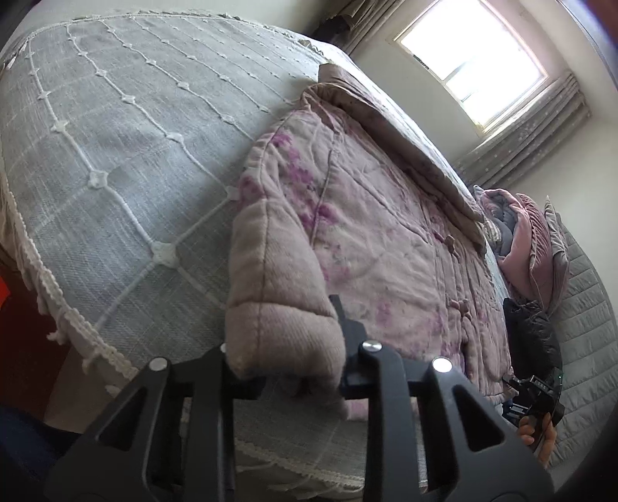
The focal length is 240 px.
Q1. Could you tell me how far apart point (324, 228) and point (311, 160) really are? Round it. Use a full sentence.
A1. Taking depth into account, point (324, 228) and point (311, 160) are 7 centimeters apart.

Q2. Could you tell me how far apart point (451, 150) and point (341, 416) really are? Round it. Use a full sentence.
A2. Taking depth into account, point (451, 150) and point (341, 416) are 272 centimeters apart.

Q3. Could you tell me how far apart point (398, 190) and point (323, 179) really are? Round it. Use a full sentence.
A3. Taking depth into account, point (398, 190) and point (323, 179) are 14 centimeters apart.

Q4. How far is point (398, 190) from where the picture was taken? Round it. Tell me briefly.
A4. Point (398, 190) appears at a camera distance of 28 centimeters.

Q5. If I'm looking through this camera, how far away is point (324, 228)? Round it. Tell me briefly.
A5. Point (324, 228) is at a depth of 16 centimeters.

Q6. Point (341, 416) or point (311, 160): which one is farther away from the camera? Use a full sentence.
A6. Out of point (341, 416) and point (311, 160), the one further from the camera is point (311, 160).

Q7. Could you check which is nearer to the camera, point (451, 150) or point (345, 437)? Use a full sentence.
A7. Between point (451, 150) and point (345, 437), the one more in the foreground is point (345, 437).

Q8. Tell me the distance between the camera and point (323, 179). Round it. Use a full sentence.
A8. Relative to the camera, point (323, 179) sits at a depth of 19 centimeters.

